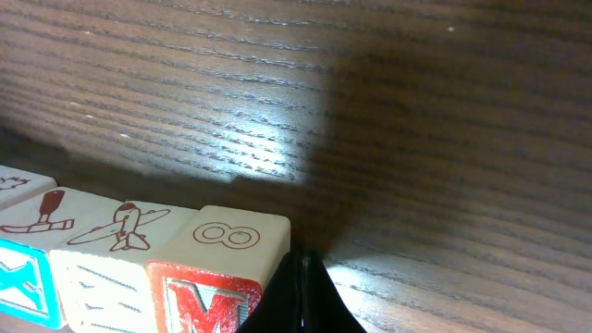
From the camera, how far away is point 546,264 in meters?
0.081

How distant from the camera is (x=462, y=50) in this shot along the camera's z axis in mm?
69

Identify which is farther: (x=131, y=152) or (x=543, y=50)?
(x=131, y=152)

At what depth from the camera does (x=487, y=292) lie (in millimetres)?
88

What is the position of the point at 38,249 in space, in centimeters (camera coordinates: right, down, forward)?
(-7.4, 2.5, 8.7)

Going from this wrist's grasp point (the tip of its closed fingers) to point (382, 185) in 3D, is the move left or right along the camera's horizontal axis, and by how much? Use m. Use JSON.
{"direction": "right", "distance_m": 0.025}

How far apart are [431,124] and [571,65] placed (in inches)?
1.20

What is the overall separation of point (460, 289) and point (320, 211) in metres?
0.048

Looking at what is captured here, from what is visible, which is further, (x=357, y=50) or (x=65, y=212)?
(x=65, y=212)

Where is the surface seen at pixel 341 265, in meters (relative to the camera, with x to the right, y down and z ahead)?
(0.015, 0.032, 0.095)

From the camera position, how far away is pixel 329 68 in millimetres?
76

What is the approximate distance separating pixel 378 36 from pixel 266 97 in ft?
0.106

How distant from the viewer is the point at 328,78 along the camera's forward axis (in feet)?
0.253

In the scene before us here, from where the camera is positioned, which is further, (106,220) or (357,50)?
(106,220)

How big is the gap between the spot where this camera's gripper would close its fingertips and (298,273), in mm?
19

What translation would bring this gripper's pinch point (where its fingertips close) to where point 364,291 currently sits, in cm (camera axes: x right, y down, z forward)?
(2.3, 0.6, 0.2)

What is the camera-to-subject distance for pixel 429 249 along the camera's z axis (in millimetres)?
87

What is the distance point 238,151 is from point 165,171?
0.027 m

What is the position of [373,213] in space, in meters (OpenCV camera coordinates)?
(0.023, 0.014, 0.087)

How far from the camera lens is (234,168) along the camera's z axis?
92mm

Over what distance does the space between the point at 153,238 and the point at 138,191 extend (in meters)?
0.021

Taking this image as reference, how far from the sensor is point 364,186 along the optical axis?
0.085 meters

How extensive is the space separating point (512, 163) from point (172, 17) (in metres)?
0.096

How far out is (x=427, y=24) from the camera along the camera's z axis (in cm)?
6.8
